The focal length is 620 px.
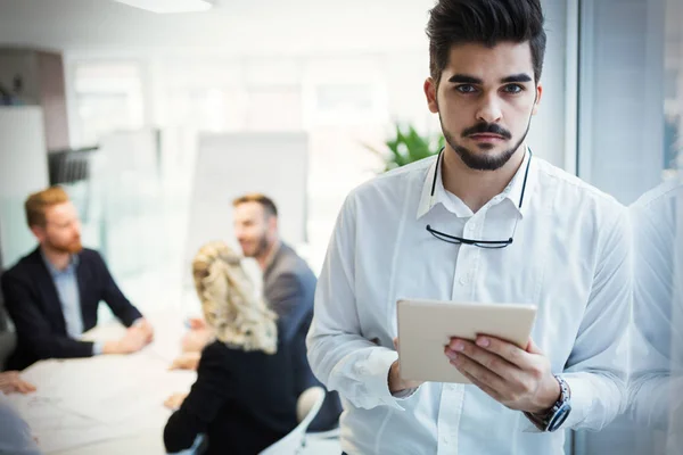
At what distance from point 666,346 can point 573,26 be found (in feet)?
3.71

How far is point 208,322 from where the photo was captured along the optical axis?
8.32ft

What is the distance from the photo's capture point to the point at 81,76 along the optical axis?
246cm

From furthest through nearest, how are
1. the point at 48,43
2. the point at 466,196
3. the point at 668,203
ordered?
the point at 48,43 > the point at 466,196 > the point at 668,203

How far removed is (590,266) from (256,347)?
1.57 m

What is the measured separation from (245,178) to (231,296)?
0.49m

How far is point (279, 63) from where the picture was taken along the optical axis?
250cm

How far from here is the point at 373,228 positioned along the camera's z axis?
4.57 ft

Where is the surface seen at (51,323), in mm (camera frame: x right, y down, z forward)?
(-1116, 371, 2396)

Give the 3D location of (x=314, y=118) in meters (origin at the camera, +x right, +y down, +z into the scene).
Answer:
(-0.11, -0.44, 2.53)

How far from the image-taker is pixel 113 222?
252 centimetres

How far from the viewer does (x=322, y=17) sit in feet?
7.95

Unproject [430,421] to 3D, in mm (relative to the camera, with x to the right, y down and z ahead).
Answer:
(189, 411, 1317)

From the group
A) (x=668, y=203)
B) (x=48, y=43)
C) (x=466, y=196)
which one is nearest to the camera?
(x=668, y=203)

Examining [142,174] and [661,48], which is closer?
[661,48]

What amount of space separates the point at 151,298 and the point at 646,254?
6.28 ft

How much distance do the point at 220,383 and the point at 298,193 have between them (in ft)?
2.74

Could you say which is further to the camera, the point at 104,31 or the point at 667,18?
the point at 104,31

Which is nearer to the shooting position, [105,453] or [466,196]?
[466,196]

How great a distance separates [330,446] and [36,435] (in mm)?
1175

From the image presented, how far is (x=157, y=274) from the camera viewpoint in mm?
2555

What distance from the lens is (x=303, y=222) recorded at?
8.31ft

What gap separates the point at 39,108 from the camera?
2408 millimetres
